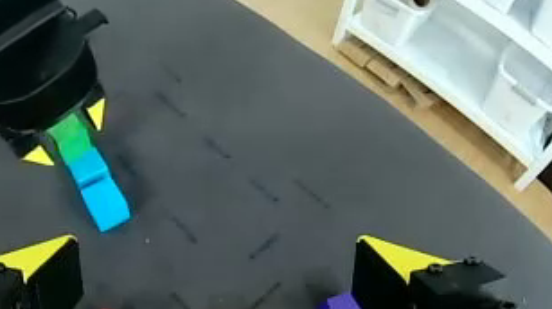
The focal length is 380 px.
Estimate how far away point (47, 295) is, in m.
0.08
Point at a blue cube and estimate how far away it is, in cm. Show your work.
Pixel: (105, 202)
Endpoints: (95, 181), (117, 225)
Size in pixels = √((117 - 95)² + (225 - 181)²) = 49 px
Actual size ≈ 4.1 cm
Depth = focal length × actual size / size in pixels = 380 × 4.1 / 49 = 31.8 cm
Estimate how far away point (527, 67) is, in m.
1.22
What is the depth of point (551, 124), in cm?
130.4
